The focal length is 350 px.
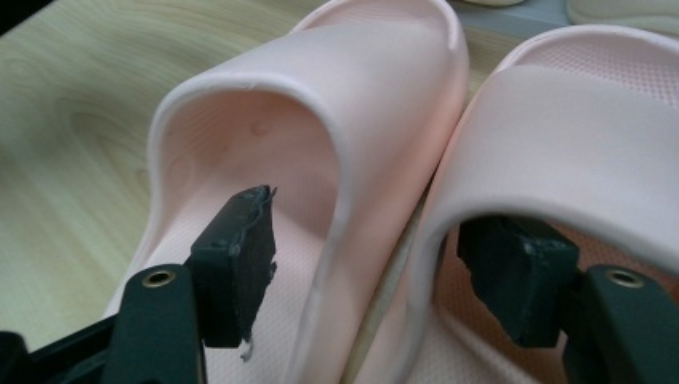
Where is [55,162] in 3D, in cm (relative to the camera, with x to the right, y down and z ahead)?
(-18.0, -1.9, 21.9)

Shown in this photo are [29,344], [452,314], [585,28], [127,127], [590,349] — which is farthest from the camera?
[127,127]

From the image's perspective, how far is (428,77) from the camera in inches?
5.37

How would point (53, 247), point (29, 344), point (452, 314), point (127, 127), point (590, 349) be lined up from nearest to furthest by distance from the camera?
point (590, 349) → point (452, 314) → point (29, 344) → point (53, 247) → point (127, 127)

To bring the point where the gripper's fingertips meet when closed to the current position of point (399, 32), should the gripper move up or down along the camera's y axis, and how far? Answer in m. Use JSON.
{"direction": "up", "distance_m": 0.072}

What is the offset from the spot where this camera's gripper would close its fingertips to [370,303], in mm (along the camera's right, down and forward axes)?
(4, 38, 27)

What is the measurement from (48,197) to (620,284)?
264 millimetres

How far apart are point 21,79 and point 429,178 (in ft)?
1.077

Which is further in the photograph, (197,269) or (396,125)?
(396,125)

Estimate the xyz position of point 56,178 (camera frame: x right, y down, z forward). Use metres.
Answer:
(-0.172, -0.008, 0.211)

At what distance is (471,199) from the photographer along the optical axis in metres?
0.064

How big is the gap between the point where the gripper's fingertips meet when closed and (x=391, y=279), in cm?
4.4

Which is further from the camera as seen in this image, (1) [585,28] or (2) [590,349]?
(1) [585,28]

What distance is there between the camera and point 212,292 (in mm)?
70

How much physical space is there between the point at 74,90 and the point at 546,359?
320 mm

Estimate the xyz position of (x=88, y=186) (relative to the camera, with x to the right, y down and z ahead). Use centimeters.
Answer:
(-14.7, -0.3, 20.3)

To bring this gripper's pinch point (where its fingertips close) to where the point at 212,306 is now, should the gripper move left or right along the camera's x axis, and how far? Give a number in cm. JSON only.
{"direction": "left", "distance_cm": 3.5}

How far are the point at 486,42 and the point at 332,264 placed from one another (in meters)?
0.167

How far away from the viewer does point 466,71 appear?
160 millimetres

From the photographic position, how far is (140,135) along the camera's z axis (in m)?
0.216

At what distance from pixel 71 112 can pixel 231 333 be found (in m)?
0.251

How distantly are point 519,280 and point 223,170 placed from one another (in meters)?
0.129

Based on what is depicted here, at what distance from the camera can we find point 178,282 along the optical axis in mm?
66

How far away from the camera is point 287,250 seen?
15.1 centimetres

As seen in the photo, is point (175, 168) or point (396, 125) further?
point (175, 168)

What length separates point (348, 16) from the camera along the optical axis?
7.17 inches

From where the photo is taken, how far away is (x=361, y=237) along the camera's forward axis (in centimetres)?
11.9
